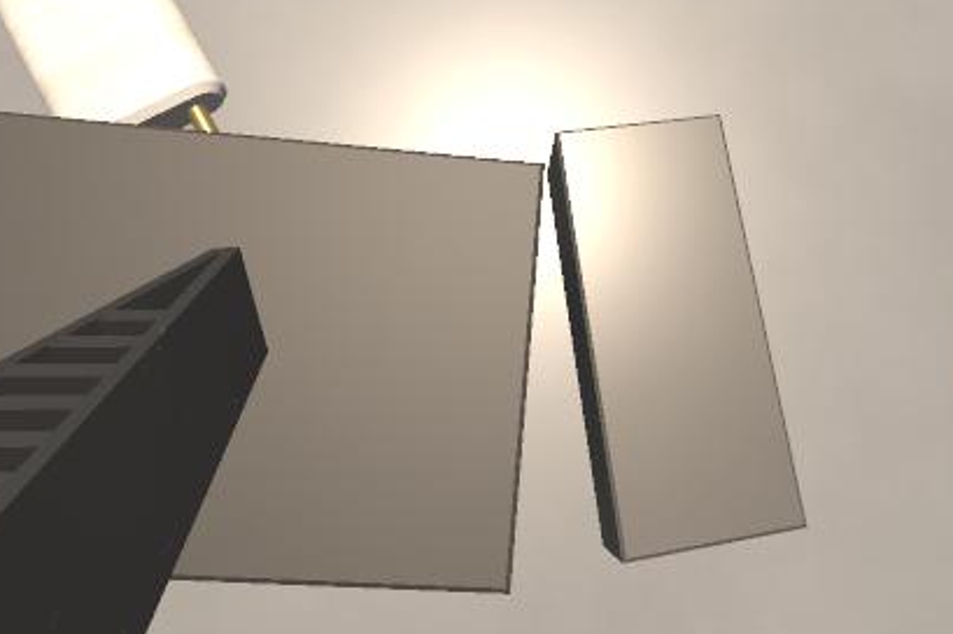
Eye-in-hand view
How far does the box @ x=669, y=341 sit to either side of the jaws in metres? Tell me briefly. That's 0.012 m right.
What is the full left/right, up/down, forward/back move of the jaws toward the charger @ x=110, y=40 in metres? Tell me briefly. Move 0.112 m left, 0.003 m up and 0.092 m forward.
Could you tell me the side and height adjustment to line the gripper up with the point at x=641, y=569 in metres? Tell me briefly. Just 0.008 m right and 0.098 m down.
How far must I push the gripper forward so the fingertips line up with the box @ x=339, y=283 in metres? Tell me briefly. About 0.013 m, forward only.
